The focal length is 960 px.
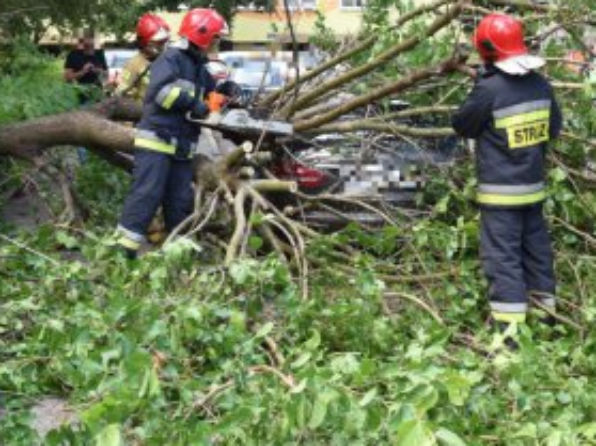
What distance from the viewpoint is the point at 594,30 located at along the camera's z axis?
514 cm

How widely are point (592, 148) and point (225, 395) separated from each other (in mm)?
2875

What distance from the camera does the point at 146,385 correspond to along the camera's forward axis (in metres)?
2.84

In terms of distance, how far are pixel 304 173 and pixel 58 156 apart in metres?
1.74

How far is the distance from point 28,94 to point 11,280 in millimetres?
3440

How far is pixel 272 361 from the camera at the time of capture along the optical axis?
13.5 ft

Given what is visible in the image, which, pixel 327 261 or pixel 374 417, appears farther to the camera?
pixel 327 261

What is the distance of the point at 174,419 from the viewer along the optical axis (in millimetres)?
3028

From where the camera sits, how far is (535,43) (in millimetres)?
5283

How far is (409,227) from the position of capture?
17.6 ft

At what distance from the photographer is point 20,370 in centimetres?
400

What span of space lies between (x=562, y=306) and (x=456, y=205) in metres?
0.94

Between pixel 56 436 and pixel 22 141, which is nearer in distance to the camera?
pixel 56 436

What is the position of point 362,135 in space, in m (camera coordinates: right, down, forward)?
(0.41, -0.55, 6.08)

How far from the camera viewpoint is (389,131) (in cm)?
580

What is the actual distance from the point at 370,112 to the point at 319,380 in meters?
3.47

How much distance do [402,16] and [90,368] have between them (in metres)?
3.59

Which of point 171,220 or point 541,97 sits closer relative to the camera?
point 541,97

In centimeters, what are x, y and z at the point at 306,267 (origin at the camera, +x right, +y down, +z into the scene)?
(5, 23, 500)

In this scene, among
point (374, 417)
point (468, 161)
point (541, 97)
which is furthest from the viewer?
point (468, 161)

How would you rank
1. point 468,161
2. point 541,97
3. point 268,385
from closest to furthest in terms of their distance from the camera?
point 268,385
point 541,97
point 468,161

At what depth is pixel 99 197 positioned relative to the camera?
721cm

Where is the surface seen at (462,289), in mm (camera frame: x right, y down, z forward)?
(836, 336, 4862)
